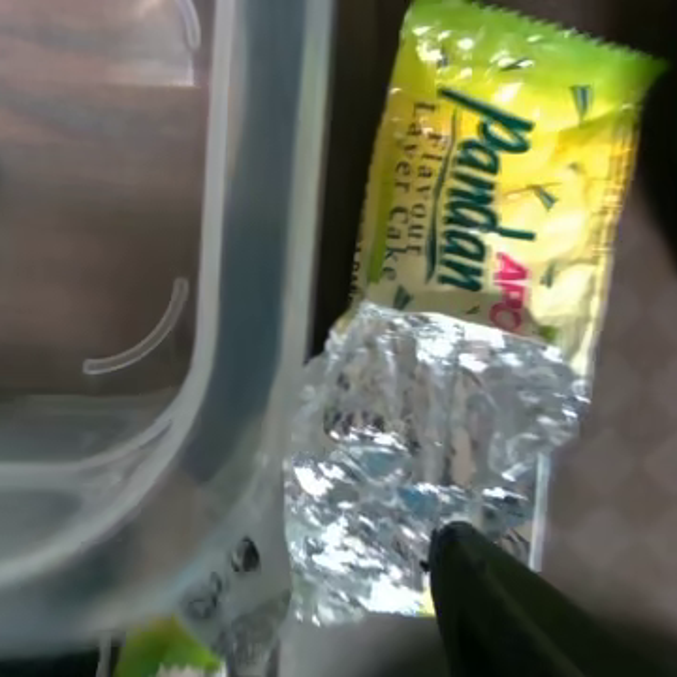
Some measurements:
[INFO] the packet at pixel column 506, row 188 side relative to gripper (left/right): right
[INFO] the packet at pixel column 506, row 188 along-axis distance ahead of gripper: 6.2 cm
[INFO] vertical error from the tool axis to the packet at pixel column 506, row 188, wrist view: up: 4.3 cm
